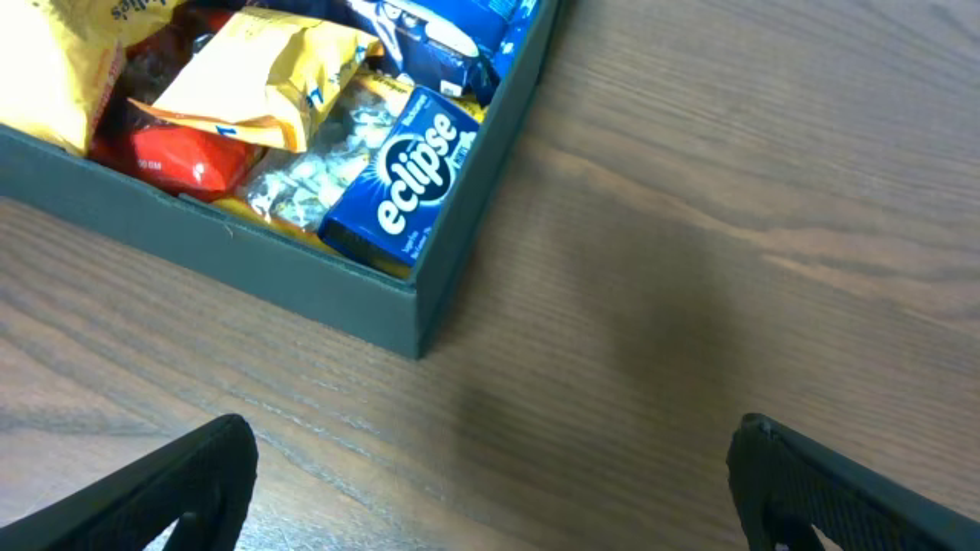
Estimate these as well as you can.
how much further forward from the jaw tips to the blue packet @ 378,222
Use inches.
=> 3.6 in
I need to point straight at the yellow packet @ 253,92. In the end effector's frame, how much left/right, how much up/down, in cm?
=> 8.1 cm to the left, then 5.7 cm up
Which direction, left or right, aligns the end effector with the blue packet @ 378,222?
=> left
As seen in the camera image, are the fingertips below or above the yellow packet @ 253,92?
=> below
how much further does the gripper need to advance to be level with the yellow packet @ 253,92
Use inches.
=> 4.3 in
